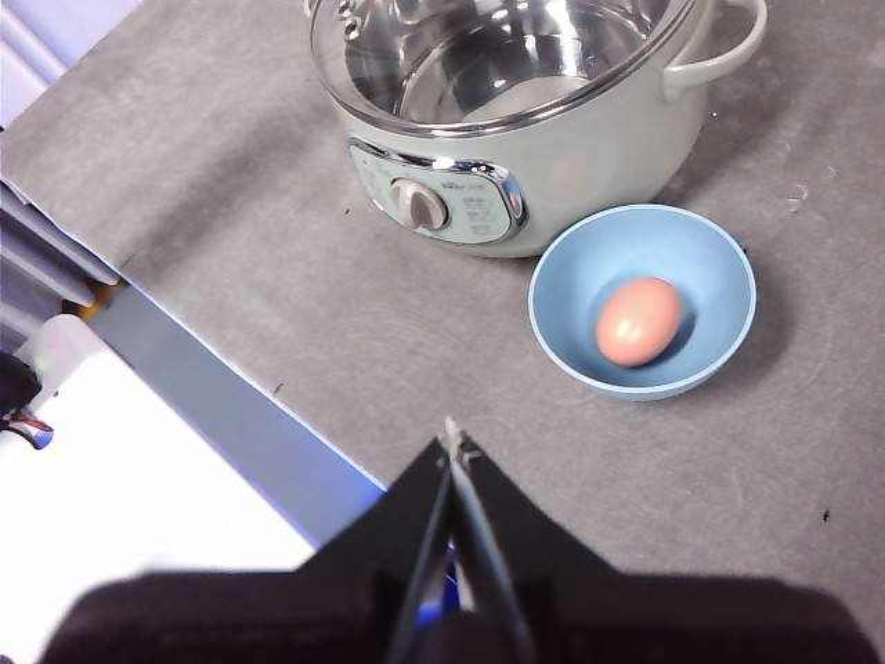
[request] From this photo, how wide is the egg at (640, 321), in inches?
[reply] 2 in
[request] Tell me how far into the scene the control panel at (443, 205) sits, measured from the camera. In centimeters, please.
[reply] 38 cm
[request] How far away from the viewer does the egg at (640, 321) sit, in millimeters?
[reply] 356 mm
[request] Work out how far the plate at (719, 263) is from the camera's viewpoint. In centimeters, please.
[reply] 36 cm
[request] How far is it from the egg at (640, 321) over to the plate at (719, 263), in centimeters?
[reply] 6 cm
